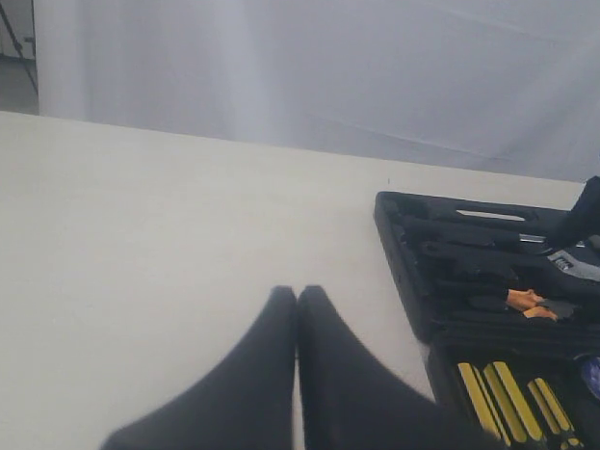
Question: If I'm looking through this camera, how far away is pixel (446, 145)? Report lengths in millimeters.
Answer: 1094

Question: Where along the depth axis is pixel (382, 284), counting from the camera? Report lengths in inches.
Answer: 17.8

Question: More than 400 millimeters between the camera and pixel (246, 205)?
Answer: Yes

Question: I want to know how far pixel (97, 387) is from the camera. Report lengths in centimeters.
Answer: 31.4

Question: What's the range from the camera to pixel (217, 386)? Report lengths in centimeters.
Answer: 7.1

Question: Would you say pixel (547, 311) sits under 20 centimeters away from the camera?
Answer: No

